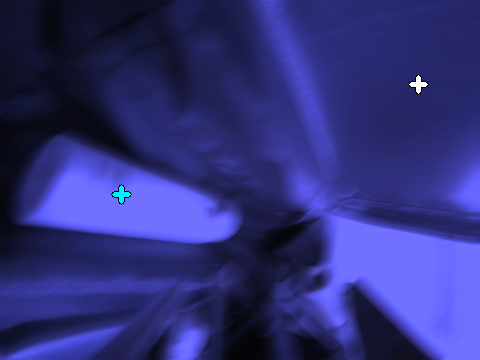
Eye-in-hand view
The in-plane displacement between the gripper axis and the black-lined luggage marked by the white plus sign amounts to 7.4 cm right and 7.9 cm up.
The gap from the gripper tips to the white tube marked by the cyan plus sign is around 8.5 cm.
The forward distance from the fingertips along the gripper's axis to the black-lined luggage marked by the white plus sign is 4.3 cm.
